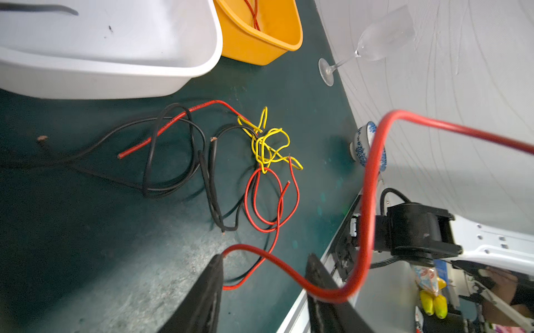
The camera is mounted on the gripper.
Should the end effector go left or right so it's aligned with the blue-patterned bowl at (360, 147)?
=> Right.
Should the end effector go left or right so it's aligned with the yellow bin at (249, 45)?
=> Left.
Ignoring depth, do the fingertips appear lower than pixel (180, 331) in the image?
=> No.
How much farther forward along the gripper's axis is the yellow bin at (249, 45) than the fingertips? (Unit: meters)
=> ~0.197 meters.
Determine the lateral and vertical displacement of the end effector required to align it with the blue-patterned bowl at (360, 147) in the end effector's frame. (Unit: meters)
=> 0.230 meters right; 0.082 meters down.
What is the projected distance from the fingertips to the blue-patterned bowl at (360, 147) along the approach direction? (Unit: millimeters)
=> ~335 millimeters.
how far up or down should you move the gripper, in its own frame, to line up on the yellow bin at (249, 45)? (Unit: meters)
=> 0.102 meters up.
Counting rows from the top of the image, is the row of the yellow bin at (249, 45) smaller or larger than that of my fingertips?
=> Smaller.
